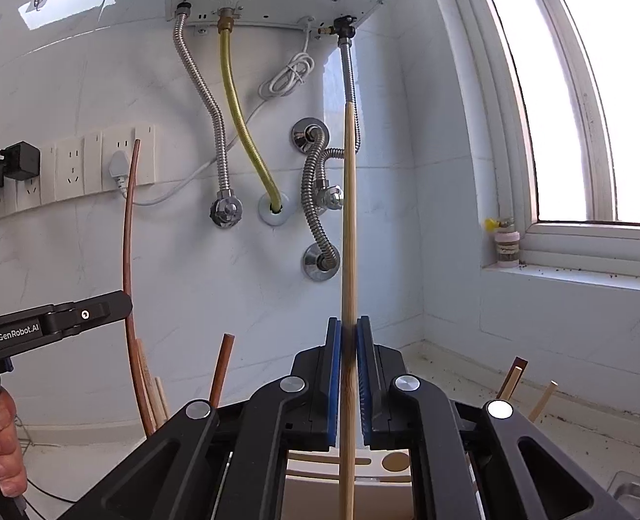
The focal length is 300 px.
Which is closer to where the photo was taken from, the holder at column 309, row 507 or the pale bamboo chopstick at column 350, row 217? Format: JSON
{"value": "pale bamboo chopstick"}
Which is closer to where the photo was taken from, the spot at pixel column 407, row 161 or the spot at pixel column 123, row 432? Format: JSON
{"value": "spot at pixel column 123, row 432"}
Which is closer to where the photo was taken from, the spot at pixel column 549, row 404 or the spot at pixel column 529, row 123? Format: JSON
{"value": "spot at pixel column 549, row 404"}
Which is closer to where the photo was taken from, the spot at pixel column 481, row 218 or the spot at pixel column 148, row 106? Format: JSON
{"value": "spot at pixel column 148, row 106"}
